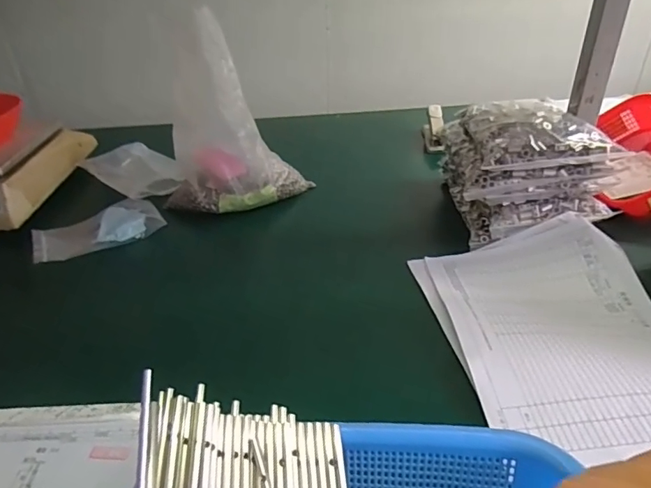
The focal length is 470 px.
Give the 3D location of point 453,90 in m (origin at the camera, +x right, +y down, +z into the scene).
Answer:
(0.452, -0.551, 1.708)

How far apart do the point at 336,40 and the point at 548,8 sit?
66.6cm

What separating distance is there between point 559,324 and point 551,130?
0.746 feet

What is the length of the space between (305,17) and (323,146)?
0.896m

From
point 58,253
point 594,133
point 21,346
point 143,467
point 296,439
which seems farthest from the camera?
point 21,346

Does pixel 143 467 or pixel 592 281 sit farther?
pixel 592 281

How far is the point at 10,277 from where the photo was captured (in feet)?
2.274

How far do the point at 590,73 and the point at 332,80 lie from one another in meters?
1.121

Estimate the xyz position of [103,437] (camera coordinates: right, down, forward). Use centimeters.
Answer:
(-19.2, 16.7, 39.8)

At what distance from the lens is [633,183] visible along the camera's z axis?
65.9 cm

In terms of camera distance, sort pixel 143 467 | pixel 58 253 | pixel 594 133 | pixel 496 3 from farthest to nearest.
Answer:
1. pixel 496 3
2. pixel 58 253
3. pixel 594 133
4. pixel 143 467

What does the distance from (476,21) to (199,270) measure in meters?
1.339

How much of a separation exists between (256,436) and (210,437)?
0.101 ft

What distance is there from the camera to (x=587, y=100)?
24.48 inches

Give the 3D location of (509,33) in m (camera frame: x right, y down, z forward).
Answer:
(0.609, -0.704, 1.600)

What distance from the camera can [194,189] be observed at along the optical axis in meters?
0.705

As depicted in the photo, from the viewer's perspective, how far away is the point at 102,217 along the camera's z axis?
690 millimetres

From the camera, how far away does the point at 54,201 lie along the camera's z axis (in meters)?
0.732

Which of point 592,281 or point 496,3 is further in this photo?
point 496,3

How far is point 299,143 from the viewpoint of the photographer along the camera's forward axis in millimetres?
807

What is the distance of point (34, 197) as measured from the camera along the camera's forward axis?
2.234 ft

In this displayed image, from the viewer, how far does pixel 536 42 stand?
1568 millimetres
